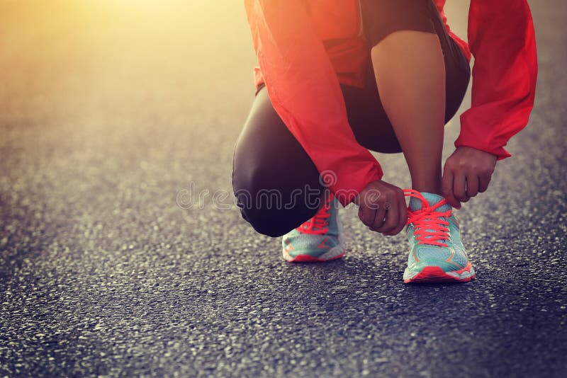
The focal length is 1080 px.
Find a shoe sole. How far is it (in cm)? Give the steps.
Location: (439, 275)
Endpoints: (403, 277), (475, 274)
Apparent size = √((475 - 403)² + (277 - 274)²) = 72 px
Real size ≈ 9.7 cm
Distance from the camera = focal length · real size / apparent size = 1080 · 9.7 / 72 = 145.5 cm
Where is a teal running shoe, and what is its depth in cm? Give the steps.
Location: (434, 241)
Endpoints: (421, 192), (445, 281)
Apparent size = √((445 - 421)² + (281 - 192)²) = 92 px
Real size ≈ 12.5 cm
Distance from the camera = focal length · real size / apparent size = 1080 · 12.5 / 92 = 146.7 cm
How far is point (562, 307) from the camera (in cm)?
136.7
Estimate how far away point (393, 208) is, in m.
1.422
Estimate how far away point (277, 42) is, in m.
1.459
